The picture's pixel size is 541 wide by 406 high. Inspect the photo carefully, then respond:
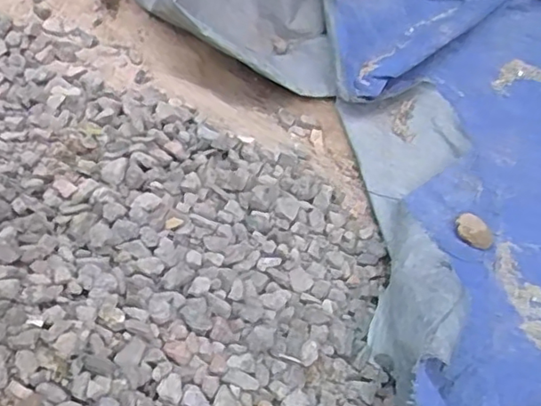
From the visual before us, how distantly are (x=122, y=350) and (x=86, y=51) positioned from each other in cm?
59.7

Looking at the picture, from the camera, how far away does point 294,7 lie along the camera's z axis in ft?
3.975

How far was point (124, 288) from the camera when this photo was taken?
758 mm

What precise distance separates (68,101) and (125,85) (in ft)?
0.368

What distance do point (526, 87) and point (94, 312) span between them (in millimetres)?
973

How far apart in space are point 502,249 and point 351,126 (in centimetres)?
34.9

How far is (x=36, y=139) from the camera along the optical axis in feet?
2.854

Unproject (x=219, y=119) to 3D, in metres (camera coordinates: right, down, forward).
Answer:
(-0.088, -0.144, 1.035)

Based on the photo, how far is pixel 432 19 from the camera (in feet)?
4.255

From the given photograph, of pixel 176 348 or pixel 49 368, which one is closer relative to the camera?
pixel 49 368

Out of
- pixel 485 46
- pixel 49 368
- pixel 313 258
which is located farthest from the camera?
pixel 485 46

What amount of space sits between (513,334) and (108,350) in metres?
0.599

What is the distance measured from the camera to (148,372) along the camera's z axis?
2.264 ft

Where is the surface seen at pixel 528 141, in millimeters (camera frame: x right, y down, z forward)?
(491, -118, 1143)

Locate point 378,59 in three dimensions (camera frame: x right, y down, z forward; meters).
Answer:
(0.215, -0.286, 1.193)

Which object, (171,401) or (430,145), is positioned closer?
(171,401)

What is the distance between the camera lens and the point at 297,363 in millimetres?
761

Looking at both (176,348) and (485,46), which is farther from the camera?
(485,46)

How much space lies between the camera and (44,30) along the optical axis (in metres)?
1.069

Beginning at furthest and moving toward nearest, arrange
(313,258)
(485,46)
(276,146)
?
(485,46) → (276,146) → (313,258)

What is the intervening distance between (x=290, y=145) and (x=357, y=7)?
0.390 m

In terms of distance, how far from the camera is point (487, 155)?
3.622 feet

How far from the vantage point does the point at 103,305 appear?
2.329 feet
